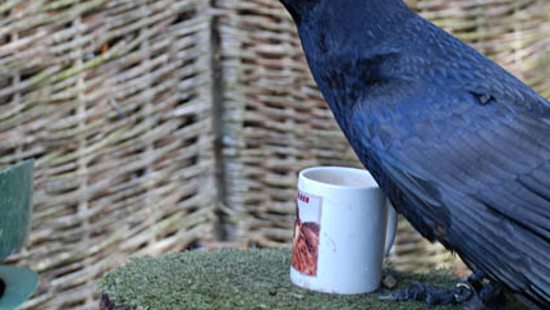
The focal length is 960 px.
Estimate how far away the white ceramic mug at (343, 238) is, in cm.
224.4
